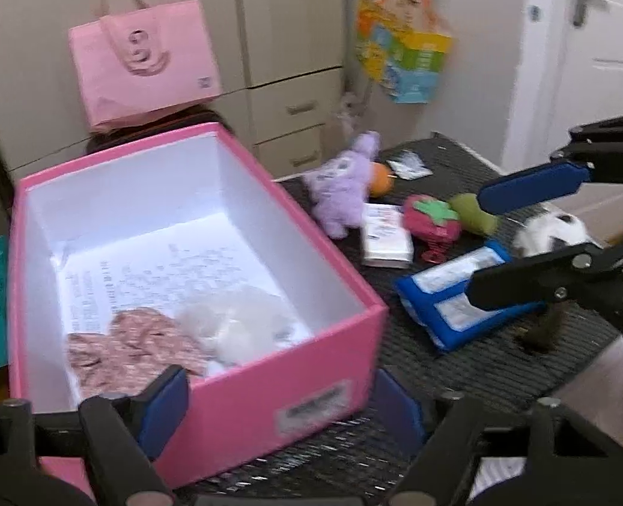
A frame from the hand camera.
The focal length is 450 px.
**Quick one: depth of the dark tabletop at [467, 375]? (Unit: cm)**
Close to 33.3 cm.

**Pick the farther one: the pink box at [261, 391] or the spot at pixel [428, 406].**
The pink box at [261, 391] is further away.

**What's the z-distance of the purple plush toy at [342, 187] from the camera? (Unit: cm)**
About 45.9 cm from the camera.

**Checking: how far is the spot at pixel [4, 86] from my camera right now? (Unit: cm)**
About 82.4 cm.

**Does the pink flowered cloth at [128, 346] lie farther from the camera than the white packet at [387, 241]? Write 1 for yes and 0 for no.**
0

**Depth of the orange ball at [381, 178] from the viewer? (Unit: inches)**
It's roughly 19.6 in from the lens.

